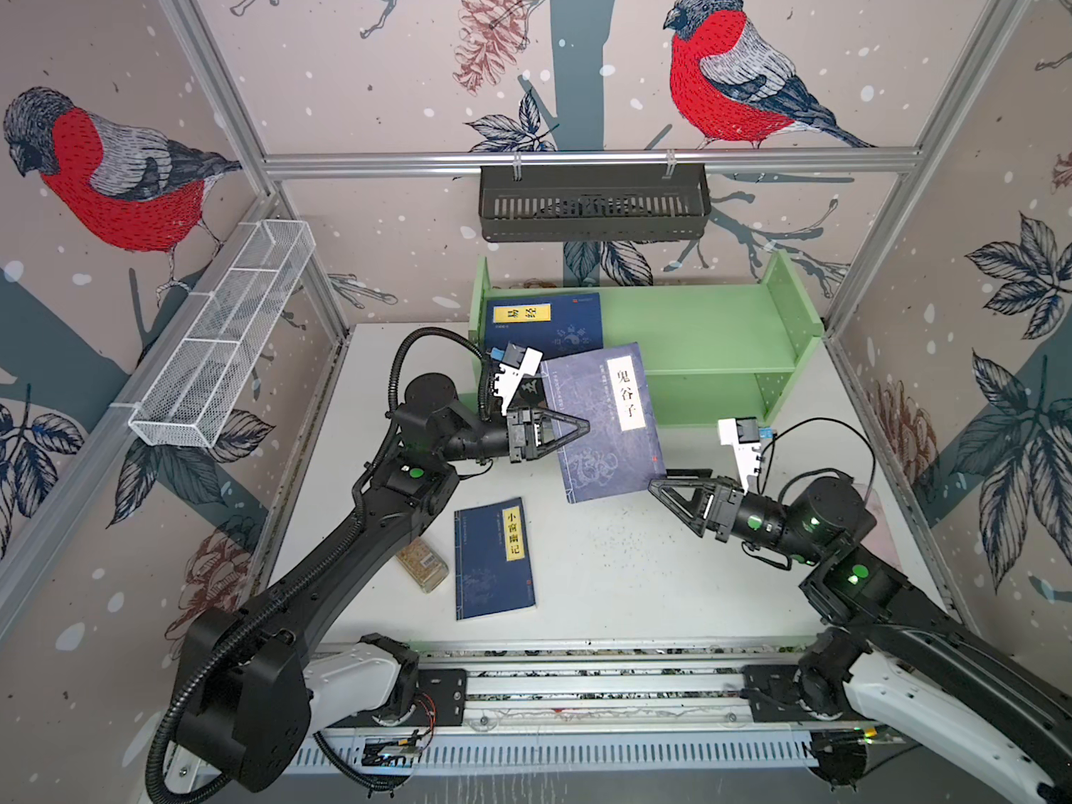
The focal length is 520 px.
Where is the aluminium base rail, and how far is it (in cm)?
(535, 706), 73.9 cm
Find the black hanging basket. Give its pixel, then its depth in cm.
(668, 201), 94.9 cm
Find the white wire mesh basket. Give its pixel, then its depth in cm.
(210, 368), 74.9 cm
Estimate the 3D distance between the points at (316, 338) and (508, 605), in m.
0.752
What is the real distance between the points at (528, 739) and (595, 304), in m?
0.628
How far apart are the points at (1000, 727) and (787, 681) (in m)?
0.322
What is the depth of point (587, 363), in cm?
65.4
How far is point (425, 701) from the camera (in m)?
0.734
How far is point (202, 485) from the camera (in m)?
0.811
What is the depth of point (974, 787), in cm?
52.8
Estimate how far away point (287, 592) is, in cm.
44.5
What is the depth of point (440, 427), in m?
0.582
